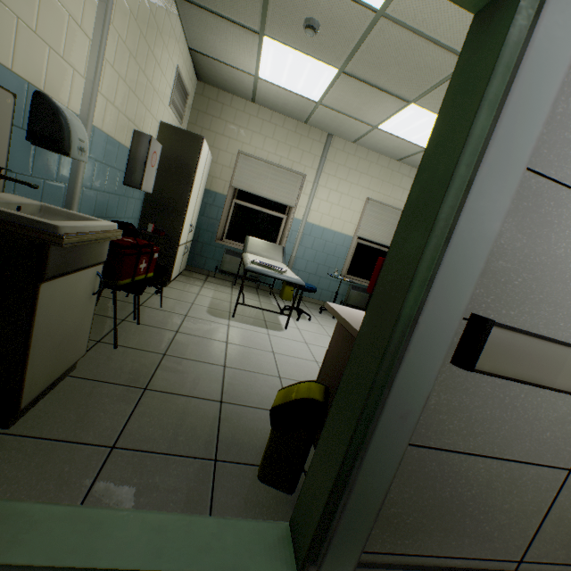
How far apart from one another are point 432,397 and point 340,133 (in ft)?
17.7

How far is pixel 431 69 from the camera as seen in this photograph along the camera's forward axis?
2.98 metres

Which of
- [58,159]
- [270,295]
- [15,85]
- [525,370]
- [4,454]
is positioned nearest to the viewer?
[525,370]

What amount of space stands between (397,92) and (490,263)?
141 inches

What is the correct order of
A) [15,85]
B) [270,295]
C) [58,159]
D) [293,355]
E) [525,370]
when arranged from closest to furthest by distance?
[525,370], [15,85], [58,159], [293,355], [270,295]

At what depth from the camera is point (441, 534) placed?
3.79ft

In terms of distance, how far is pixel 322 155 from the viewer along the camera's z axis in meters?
5.52

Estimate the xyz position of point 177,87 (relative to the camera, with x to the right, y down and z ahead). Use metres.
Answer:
(-1.51, -2.76, 3.99)

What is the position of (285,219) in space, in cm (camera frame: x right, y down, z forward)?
(1, -134, 582)

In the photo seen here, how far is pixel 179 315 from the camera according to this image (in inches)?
128

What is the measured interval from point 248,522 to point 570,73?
192 centimetres

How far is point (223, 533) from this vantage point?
1.13m

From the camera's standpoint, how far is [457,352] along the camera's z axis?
96cm

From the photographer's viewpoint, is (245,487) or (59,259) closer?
(59,259)

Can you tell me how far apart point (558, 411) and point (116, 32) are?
3649 millimetres

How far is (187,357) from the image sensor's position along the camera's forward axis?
242 cm

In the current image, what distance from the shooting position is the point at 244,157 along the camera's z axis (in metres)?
5.31

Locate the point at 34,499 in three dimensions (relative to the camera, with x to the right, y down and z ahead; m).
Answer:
(-0.95, 0.81, 1.08)

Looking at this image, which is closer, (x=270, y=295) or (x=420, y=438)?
(x=420, y=438)

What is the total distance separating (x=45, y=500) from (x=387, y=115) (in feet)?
16.7

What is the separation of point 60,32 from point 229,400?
2534 millimetres

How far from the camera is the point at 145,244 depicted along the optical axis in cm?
242

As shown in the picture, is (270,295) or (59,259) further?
(270,295)
